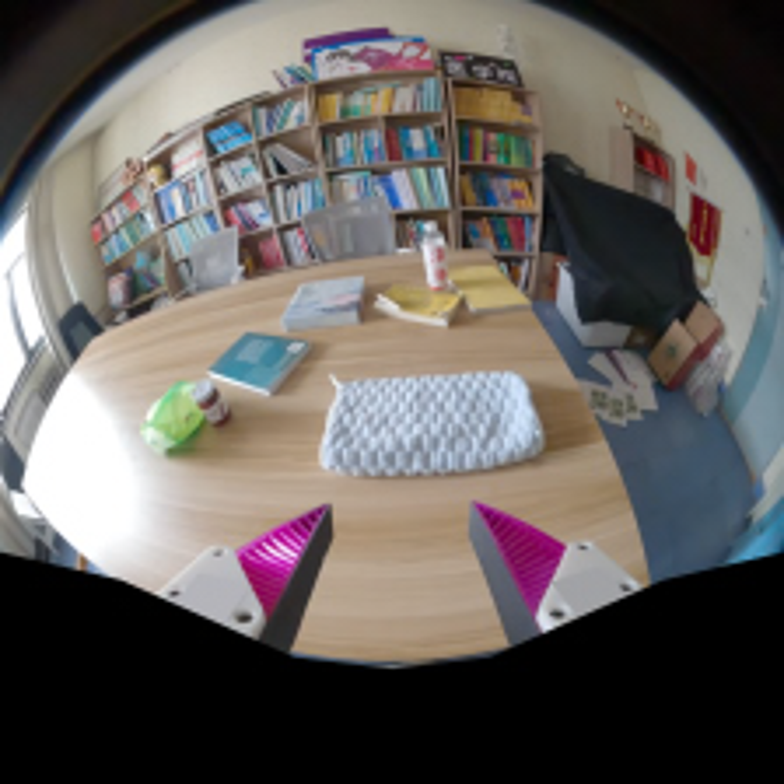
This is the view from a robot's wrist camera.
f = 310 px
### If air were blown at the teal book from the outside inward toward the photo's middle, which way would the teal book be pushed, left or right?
Right

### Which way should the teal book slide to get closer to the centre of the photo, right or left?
Right

